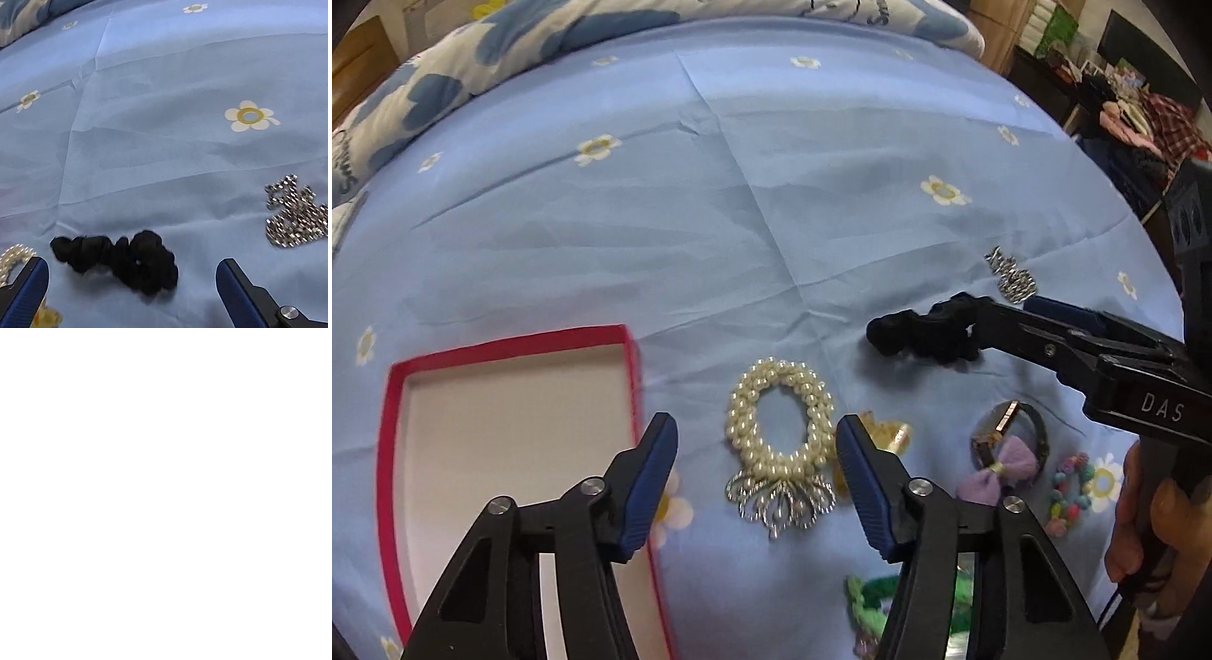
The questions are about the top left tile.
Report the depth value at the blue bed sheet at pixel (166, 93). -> 284 millimeters.
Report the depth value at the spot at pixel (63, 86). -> 363 millimeters.
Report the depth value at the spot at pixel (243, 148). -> 218 millimeters.
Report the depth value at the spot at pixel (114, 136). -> 263 millimeters.
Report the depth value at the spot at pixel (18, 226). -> 225 millimeters.
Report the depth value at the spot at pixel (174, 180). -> 214 millimeters.
